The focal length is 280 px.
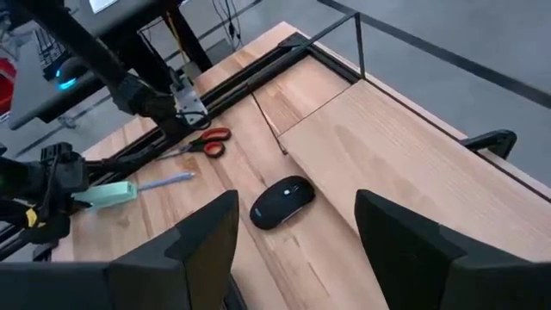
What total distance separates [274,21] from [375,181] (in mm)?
2413

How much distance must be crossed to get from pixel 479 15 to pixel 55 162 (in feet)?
7.559

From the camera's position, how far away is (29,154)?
2450 millimetres

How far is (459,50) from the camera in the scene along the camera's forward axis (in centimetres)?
165.6

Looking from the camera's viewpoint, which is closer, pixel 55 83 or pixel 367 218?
pixel 367 218

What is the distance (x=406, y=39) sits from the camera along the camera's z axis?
183.7cm

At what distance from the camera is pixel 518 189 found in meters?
0.340

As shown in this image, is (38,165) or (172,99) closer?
(38,165)

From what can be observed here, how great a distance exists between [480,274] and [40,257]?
0.785 m

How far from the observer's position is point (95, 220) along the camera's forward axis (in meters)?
0.601

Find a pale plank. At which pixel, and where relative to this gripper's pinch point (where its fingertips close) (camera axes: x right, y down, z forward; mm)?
[388, 147], offset (168, -31, 321)

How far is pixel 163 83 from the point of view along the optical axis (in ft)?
2.720

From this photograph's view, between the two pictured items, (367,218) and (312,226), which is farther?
(312,226)

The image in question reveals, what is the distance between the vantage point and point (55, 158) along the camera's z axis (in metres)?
0.501

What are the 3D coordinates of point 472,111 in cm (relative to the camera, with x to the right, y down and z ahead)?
(100.6, -22.3, 140.1)

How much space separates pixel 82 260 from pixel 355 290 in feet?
1.762

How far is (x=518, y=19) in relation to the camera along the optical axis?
164.9 centimetres

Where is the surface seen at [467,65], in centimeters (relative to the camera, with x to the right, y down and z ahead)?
(110.1, -51.4, 157.2)
